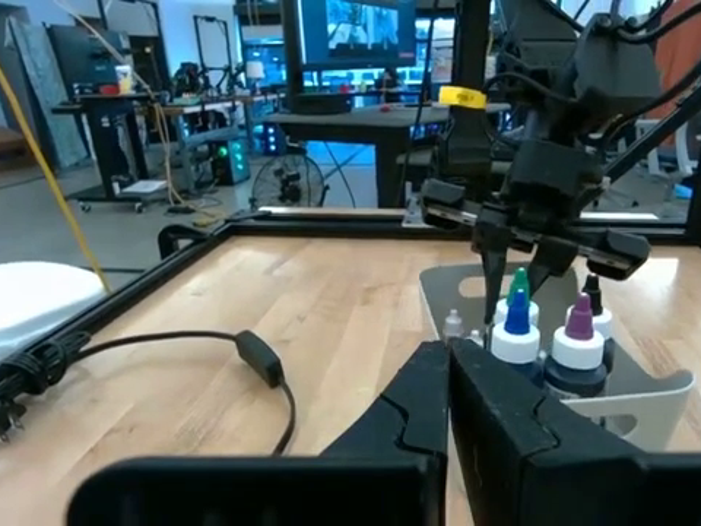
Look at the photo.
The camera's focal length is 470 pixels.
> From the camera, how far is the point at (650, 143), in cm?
62.7 centimeters
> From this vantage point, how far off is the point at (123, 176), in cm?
417.3 centimeters
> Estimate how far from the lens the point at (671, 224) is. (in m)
0.687 meters
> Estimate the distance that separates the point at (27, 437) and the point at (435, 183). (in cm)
36.2 centimeters
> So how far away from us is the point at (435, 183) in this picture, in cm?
37.9 centimeters
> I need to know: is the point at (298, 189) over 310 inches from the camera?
no
